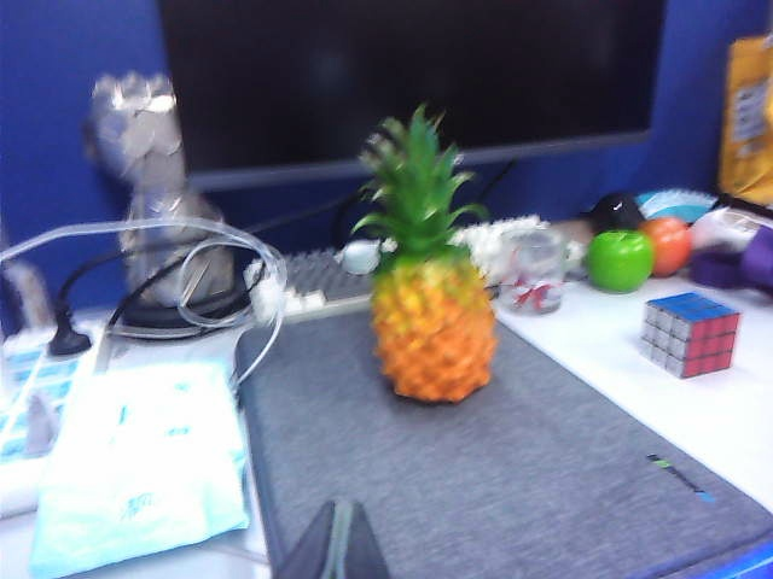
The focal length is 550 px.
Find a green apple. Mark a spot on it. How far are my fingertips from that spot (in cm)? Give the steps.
Where the fingertips would meet: pixel (343, 510), depth ≈ 9.5 cm
Green apple: pixel (621, 256), depth ≈ 67.8 cm
Ahead = object depth - fingertip depth = 67.8 - 9.5 = 58.3 cm
Right of the fingertips ≈ 28.6 cm
Down from the fingertips ≈ -8.1 cm
Straight-line distance = sqrt(ahead^2 + right^2 + down^2) = sqrt(58.3^2 + 28.6^2 + (-8.1)^2) = 65.4 cm
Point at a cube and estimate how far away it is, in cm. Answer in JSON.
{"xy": [689, 332], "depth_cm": 49.1}
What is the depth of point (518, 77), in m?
0.674
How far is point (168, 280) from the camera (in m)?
0.624
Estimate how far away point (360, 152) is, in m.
0.632
